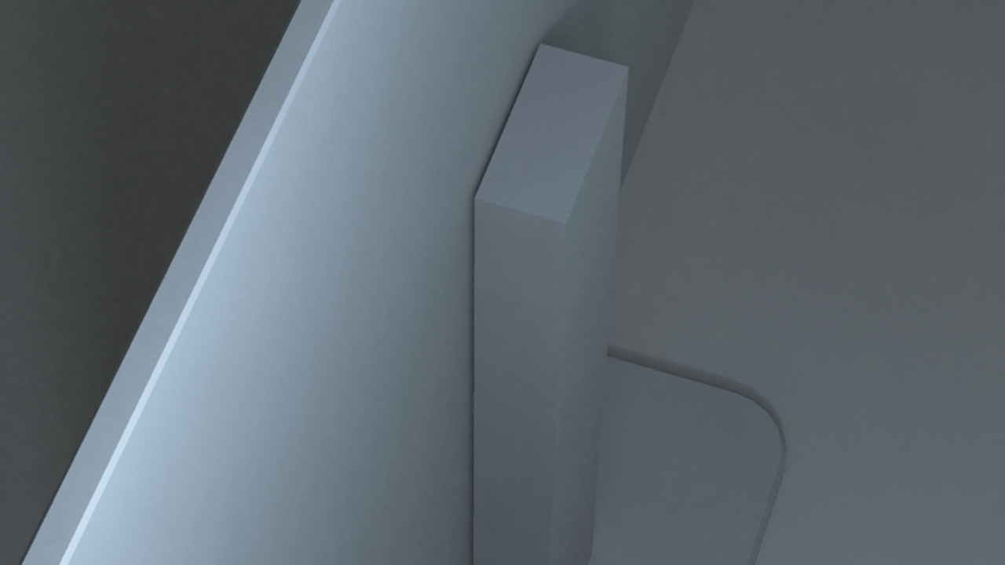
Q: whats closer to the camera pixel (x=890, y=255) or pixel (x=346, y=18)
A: Pixel (x=346, y=18) is closer.
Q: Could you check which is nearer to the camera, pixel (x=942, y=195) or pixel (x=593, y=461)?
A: I'd say pixel (x=593, y=461).
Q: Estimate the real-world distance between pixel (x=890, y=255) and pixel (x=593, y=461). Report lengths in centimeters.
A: Estimated: 20.5 cm.
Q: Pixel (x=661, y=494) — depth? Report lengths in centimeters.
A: Depth: 98.1 cm.
